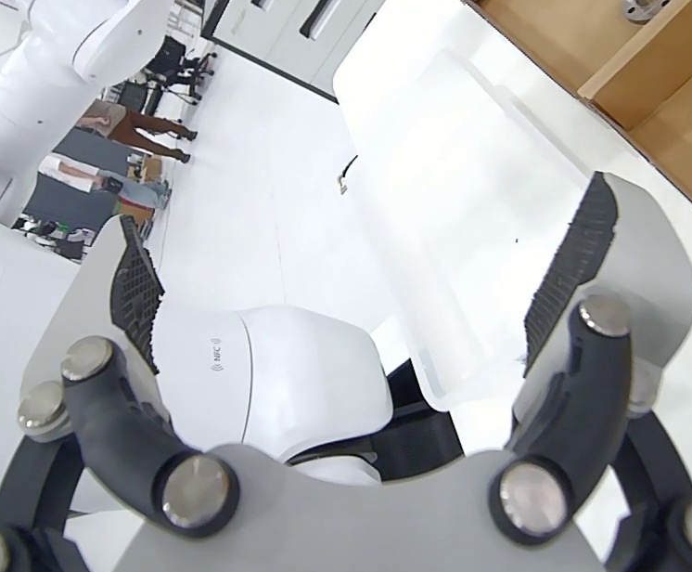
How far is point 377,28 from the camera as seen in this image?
74.1 cm

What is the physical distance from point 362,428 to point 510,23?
0.514 m

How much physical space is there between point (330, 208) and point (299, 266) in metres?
0.361

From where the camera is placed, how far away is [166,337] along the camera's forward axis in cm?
49.5

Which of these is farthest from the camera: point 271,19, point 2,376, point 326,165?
point 326,165

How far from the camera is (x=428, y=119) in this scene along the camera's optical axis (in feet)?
1.884

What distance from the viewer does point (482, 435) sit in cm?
42.9

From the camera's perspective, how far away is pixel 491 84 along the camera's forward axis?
1.574 feet

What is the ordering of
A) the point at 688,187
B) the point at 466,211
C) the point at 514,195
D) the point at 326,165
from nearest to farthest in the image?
1. the point at 688,187
2. the point at 514,195
3. the point at 466,211
4. the point at 326,165

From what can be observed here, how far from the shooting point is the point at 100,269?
10.1 centimetres

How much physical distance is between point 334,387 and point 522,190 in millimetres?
308

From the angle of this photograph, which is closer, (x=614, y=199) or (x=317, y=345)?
(x=614, y=199)

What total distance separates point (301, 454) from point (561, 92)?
0.477 m

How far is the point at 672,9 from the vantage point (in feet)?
0.872

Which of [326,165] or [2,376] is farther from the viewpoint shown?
[326,165]

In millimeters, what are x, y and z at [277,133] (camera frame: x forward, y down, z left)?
(2942, -1032, 517)

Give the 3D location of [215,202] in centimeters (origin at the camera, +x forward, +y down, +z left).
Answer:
(364.0, -67.4, 111.8)

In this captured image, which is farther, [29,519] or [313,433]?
[313,433]

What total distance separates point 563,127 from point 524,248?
0.126m

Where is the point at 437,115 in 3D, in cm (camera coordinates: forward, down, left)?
(55.7, -22.3, -11.3)

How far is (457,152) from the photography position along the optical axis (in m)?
0.518

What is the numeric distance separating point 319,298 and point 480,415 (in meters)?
1.718

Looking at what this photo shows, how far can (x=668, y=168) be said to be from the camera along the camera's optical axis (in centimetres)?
31.8
